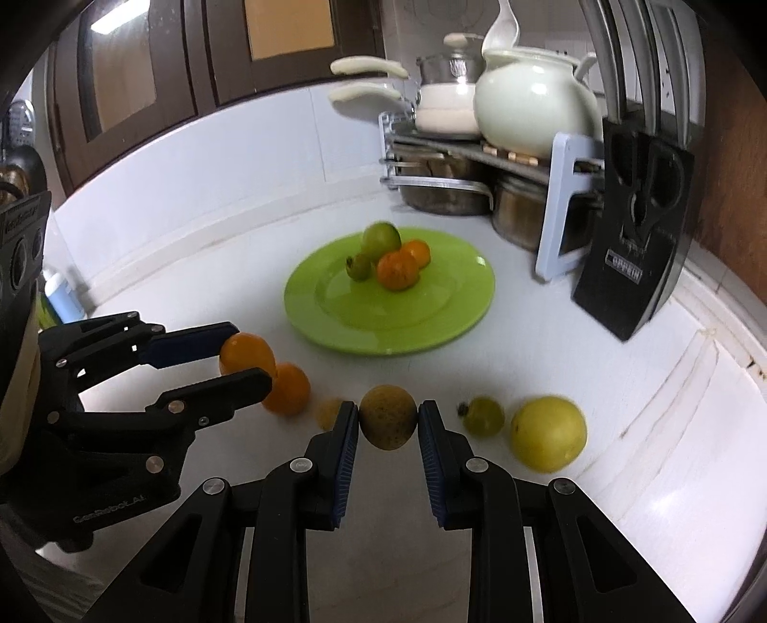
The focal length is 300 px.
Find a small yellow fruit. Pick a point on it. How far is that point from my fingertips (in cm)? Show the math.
Where the fingertips would meet: at (390, 411), depth ≈ 12.9 cm
Small yellow fruit: at (387, 407), depth ≈ 11.8 cm
Forward = object depth - fingertip depth = 11.8 - 12.9 = -1.1 cm
Right of the fingertips ≈ -0.1 cm
Down from the fingertips ≈ -0.5 cm
Straight-line distance = sqrt(forward^2 + right^2 + down^2) = sqrt((-1.1)^2 + (-0.1)^2 + (-0.5)^2) = 1.2 cm
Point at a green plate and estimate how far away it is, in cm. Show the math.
Pixel: (342, 314)
Edges: (285, 305), (493, 279)
Size in pixels = sqrt((493 - 285)^2 + (305 - 279)^2) = 210 px
Actual size ≈ 21.4 cm
Distance = focal length * actual size / size in pixels = 300 * 21.4 / 210 = 30.6 cm
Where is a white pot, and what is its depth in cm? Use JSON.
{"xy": [531, 94], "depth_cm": 19.4}
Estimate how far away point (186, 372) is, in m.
0.257
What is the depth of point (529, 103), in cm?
20.1
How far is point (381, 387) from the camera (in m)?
0.127
